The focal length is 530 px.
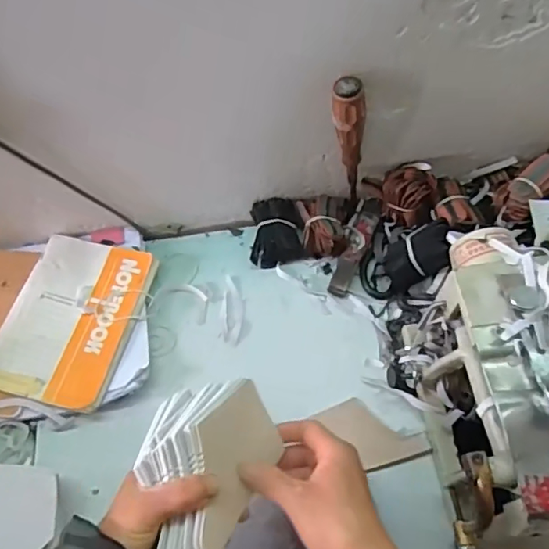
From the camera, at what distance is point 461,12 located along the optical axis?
0.475 meters

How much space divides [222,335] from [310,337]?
104 mm

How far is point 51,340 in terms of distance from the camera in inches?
23.83

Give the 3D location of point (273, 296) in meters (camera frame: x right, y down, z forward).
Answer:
(-0.001, 0.026, 0.646)

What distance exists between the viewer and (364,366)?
0.601 m

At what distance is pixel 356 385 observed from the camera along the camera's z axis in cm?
59.1

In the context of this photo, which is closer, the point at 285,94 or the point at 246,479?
the point at 246,479

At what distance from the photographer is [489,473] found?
413mm

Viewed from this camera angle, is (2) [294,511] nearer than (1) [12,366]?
Yes

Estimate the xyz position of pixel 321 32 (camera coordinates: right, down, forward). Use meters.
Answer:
(0.051, -0.264, 0.579)

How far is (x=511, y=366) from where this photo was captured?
442 millimetres

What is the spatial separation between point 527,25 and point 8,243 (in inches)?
25.49

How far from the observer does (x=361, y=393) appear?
58.6cm

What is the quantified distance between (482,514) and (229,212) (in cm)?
44.7

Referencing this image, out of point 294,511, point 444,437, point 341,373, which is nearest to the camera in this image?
point 294,511

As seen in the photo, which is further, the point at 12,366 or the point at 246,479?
the point at 12,366

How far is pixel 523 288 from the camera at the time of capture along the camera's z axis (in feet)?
1.529

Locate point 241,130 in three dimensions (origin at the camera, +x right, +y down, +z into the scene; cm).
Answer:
(-4.0, -17.1, 63.2)

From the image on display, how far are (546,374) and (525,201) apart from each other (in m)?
0.257

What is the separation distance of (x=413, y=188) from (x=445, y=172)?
0.084 metres

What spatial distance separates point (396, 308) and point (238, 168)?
25.6cm

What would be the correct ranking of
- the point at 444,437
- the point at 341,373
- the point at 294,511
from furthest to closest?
the point at 341,373
the point at 444,437
the point at 294,511

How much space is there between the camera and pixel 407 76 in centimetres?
52.8
